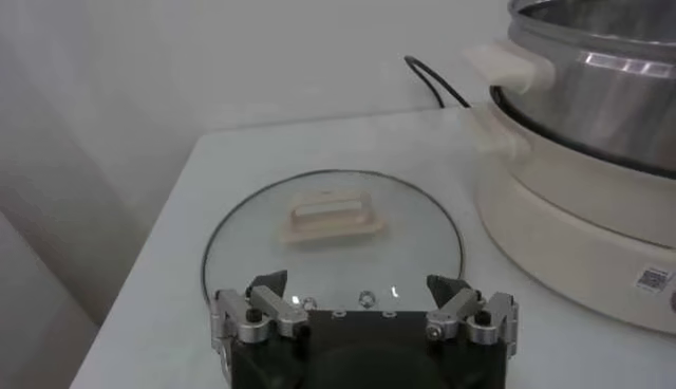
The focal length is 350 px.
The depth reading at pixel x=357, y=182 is 46.0cm.
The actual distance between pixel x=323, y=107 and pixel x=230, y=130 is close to 17.0cm.
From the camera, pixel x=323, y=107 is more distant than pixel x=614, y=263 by 35.2cm.
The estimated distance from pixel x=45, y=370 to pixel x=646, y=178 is 79.2cm.
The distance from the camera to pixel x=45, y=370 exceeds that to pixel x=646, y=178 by 33.3cm.
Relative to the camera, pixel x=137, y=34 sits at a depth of 51.6cm.
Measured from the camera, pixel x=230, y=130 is 61.4cm away.
